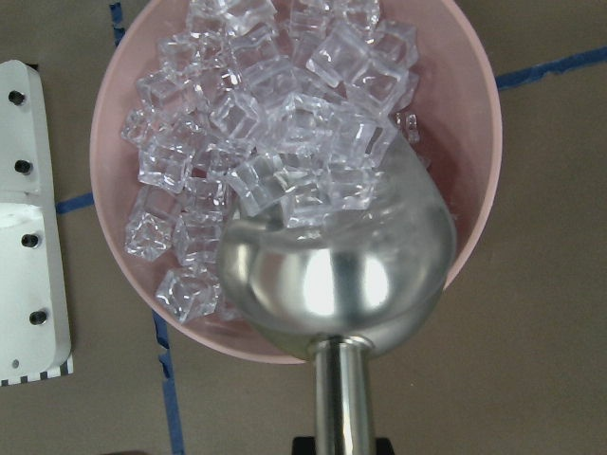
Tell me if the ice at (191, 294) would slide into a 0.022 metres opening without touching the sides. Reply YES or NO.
NO.
